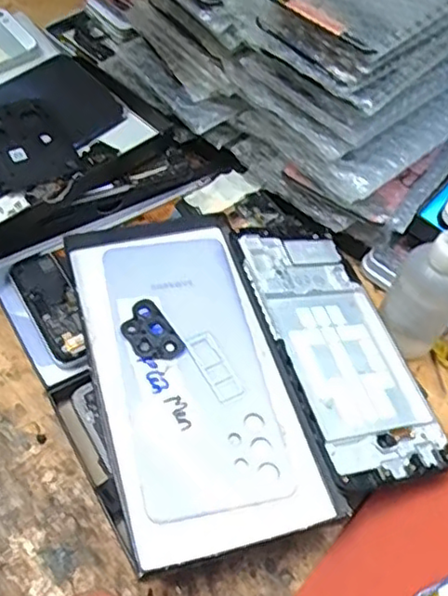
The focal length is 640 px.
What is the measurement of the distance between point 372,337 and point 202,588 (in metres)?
0.15

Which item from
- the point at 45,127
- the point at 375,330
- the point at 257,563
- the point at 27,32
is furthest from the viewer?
the point at 27,32

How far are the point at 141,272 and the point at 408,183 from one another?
0.534ft

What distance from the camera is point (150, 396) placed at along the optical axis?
314 mm

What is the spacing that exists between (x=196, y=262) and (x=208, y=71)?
0.12m

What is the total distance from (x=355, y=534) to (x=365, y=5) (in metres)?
0.26

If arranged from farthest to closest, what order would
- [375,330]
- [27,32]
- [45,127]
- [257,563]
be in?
1. [27,32]
2. [45,127]
3. [375,330]
4. [257,563]

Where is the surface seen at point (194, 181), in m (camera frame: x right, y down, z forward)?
(-0.019, -0.076, 0.412)

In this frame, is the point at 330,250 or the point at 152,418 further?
the point at 330,250

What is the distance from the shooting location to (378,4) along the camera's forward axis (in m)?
0.31

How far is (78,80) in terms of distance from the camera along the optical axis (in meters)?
0.41

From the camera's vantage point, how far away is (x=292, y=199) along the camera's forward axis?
0.39 metres

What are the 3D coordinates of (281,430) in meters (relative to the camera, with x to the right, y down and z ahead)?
(0.028, 0.065, 0.318)

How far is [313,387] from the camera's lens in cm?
31.3

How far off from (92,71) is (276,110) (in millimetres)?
151

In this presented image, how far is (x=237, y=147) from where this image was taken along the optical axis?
1.305 ft

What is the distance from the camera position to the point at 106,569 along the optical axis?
29.4 centimetres

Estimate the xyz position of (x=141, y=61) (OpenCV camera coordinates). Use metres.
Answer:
(-0.053, -0.151, 0.399)

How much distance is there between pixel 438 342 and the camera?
36.4 cm

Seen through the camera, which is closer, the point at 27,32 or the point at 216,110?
the point at 216,110

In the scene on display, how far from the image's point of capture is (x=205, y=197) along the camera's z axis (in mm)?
397

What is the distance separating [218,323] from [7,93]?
206mm

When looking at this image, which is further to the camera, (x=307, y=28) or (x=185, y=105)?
(x=185, y=105)
